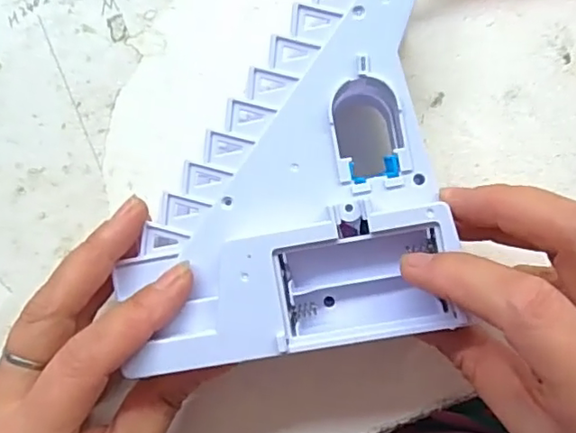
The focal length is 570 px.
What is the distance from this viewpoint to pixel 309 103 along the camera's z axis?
0.218 metres

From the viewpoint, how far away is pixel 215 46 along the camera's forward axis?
267 mm

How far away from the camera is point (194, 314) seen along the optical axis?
218 mm

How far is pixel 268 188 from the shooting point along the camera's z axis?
0.731 feet

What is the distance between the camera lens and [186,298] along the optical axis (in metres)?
0.221

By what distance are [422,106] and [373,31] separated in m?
0.055

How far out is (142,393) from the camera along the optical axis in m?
0.228

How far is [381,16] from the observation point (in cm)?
21.6

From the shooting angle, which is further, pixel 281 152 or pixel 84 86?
pixel 84 86

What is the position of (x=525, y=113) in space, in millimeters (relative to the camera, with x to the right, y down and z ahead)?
(108, -47, 257)

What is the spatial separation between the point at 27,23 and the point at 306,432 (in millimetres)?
231

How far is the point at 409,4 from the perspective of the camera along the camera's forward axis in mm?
216

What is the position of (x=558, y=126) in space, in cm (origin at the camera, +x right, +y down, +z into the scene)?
(12.2, -4.1, 25.6)

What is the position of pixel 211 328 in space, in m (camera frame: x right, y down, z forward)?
(-0.028, 0.041, 0.213)

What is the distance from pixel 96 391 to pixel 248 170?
9.6cm

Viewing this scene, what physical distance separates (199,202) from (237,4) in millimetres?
101

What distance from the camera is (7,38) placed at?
10.69 inches

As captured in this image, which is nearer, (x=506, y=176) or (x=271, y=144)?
(x=271, y=144)

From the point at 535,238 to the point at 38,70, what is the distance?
9.00 inches

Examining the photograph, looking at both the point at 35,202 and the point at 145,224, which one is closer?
the point at 145,224

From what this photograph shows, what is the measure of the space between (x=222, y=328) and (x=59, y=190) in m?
0.116
